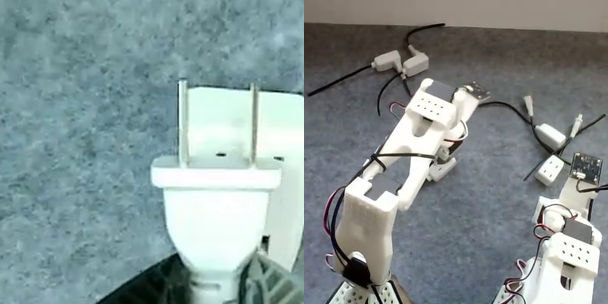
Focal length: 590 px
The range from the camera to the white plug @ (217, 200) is 119 mm.
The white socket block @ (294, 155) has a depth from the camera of 123 mm.
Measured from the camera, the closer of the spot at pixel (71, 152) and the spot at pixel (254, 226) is the spot at pixel (254, 226).
